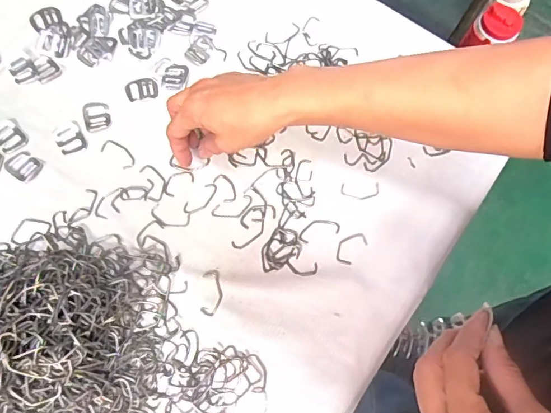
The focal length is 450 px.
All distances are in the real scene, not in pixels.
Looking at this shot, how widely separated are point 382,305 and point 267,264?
11.2cm

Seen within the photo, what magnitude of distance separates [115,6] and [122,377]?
1.276 ft

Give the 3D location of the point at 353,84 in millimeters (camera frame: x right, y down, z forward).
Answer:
(56, -88, 321)

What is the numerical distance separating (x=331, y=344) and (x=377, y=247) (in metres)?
0.100

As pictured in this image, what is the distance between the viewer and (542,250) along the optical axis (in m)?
1.175

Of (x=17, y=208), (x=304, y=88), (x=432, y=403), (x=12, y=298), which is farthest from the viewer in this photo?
(x=17, y=208)

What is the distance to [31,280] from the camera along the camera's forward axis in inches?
14.76

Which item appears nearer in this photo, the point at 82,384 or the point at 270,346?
the point at 82,384

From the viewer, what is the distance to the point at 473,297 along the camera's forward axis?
4.006 feet

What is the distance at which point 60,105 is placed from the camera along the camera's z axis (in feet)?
1.500

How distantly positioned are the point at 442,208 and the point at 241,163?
0.206 metres

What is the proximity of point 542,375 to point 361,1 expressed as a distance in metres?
0.420

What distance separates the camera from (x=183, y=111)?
1.223 feet

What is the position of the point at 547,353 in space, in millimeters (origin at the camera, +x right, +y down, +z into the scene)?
(200, 109, 327)

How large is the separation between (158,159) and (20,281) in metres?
0.164

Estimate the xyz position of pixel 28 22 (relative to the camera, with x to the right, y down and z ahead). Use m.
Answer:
(-0.268, -0.200, 0.483)

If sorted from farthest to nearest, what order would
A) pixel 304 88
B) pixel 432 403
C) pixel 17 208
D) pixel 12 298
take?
pixel 17 208
pixel 12 298
pixel 304 88
pixel 432 403

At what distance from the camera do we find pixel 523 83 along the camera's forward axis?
278 mm

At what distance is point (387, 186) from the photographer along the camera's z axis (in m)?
0.447

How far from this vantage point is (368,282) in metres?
0.413

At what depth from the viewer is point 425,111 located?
305mm

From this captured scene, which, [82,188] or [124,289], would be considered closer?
[124,289]

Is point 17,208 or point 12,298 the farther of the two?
point 17,208
